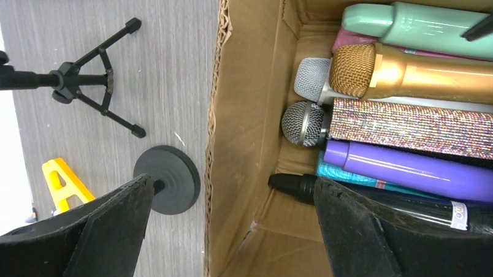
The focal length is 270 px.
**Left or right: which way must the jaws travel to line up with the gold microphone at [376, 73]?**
right

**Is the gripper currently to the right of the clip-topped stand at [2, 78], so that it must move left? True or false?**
true

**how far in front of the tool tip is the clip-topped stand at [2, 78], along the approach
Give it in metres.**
0.128 metres

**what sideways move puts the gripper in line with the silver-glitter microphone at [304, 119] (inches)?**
2.7 inches to the right

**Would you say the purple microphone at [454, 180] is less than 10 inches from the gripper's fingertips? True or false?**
true

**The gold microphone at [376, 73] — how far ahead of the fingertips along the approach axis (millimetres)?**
99 millimetres

